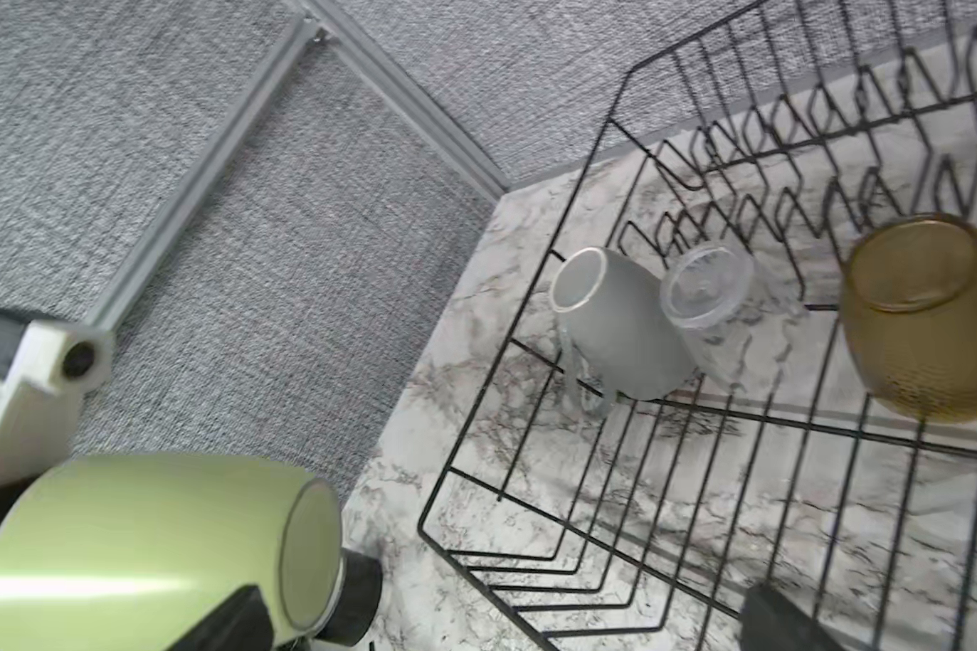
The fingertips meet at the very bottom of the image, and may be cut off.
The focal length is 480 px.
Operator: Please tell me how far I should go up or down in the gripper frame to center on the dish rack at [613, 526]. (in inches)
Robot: Down: 8 inches
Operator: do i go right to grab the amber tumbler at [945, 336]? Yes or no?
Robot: Yes
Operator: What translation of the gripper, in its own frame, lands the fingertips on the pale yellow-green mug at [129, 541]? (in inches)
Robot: Left: 5 inches, down: 2 inches, forward: 2 inches
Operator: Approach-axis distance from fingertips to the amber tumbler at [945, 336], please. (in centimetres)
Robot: 12 centimetres
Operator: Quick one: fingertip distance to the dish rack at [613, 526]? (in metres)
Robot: 0.31 metres
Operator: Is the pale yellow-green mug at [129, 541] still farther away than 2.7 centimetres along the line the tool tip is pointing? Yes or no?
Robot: Yes
